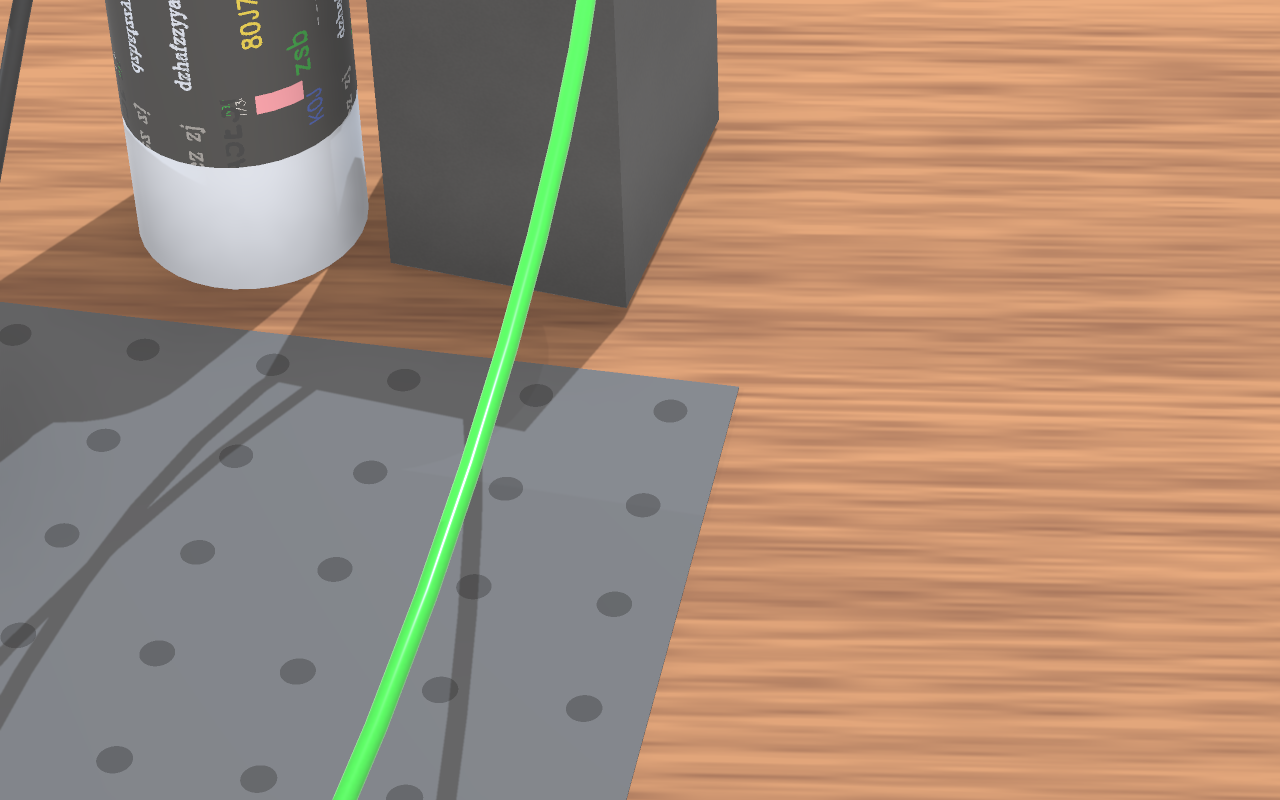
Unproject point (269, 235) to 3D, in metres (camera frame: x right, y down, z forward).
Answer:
(-0.094, -0.042, 1.021)

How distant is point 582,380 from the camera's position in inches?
39.46

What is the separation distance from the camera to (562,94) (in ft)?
2.604

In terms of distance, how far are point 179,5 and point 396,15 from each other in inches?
2.06

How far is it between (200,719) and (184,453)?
0.089 m

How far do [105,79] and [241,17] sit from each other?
0.133 m

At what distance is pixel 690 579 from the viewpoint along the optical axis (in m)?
0.951

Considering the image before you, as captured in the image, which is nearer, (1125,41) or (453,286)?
(453,286)

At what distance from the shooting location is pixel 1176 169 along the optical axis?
1057mm

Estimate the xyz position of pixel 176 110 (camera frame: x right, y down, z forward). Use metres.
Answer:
(-0.114, -0.071, 0.996)

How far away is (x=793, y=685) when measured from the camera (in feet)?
3.033

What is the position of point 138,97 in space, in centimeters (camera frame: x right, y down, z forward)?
(-12.4, -7.5, 100.2)

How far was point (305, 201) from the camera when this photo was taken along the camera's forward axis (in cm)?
101.9

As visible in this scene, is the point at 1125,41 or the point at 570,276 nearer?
the point at 570,276

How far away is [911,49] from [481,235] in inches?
5.86

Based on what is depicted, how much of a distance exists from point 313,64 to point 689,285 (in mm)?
112

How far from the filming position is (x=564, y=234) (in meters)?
1.009

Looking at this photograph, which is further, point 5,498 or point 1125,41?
point 1125,41

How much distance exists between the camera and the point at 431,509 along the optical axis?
0.970 meters

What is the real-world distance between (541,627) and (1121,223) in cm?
20.4

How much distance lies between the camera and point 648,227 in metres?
1.025
